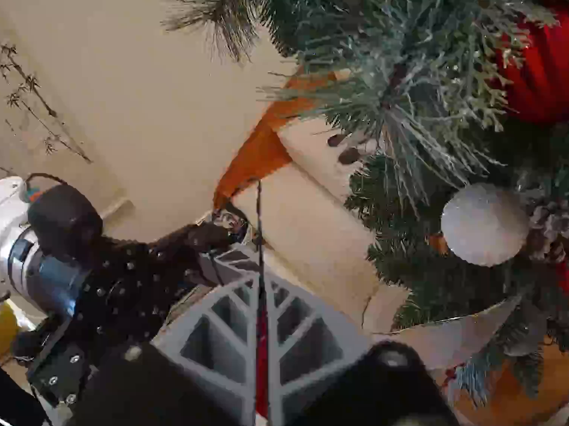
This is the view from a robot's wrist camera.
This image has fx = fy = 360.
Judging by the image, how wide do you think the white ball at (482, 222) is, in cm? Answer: 6.8 cm
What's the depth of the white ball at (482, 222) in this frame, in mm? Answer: 268 mm
